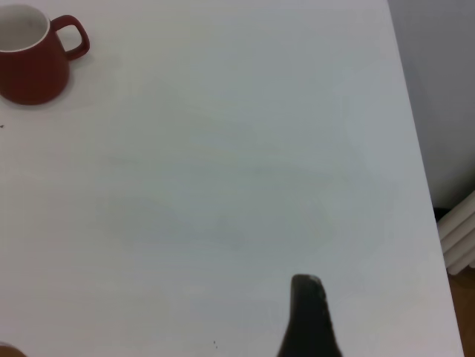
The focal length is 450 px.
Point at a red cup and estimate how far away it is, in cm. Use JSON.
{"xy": [35, 59], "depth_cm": 49.8}
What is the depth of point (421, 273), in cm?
49.6
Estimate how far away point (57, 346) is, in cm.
42.8
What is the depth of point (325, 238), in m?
0.507
